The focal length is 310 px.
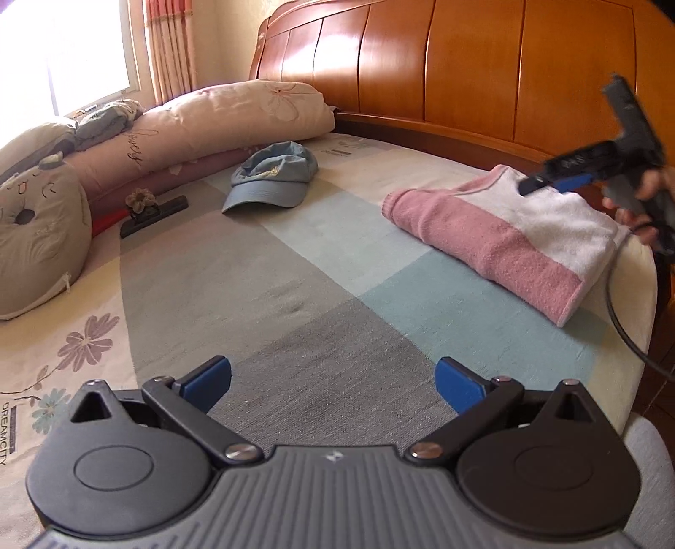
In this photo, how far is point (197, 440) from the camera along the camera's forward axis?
0.065m

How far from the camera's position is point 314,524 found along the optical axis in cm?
4.2

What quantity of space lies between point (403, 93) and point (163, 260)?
0.727m

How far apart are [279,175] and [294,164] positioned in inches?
1.77

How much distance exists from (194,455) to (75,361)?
14.93 inches

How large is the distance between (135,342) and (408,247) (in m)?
0.356

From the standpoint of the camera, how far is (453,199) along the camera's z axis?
370 millimetres

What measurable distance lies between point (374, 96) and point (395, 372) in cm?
85.3

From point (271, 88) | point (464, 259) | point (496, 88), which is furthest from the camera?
point (271, 88)

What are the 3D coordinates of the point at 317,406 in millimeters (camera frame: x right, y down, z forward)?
(-13, 97, 238)

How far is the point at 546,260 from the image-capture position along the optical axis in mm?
278

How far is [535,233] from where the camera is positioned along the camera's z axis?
1.011 feet

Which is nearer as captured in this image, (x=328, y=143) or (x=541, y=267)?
(x=541, y=267)

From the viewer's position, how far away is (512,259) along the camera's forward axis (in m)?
0.290

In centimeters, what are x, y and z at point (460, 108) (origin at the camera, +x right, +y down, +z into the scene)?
(30.1, -41.8, 61.8)

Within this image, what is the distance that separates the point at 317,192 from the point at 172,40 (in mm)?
2126

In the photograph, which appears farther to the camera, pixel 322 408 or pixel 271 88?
pixel 271 88

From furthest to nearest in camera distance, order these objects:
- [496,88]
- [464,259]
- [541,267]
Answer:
[496,88] → [464,259] → [541,267]

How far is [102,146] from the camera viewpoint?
0.553 m

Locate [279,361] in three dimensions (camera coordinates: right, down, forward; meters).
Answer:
(-0.050, 0.069, 0.277)

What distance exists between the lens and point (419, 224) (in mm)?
382

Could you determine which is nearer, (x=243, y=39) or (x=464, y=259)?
(x=464, y=259)

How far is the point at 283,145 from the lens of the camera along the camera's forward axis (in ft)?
2.131
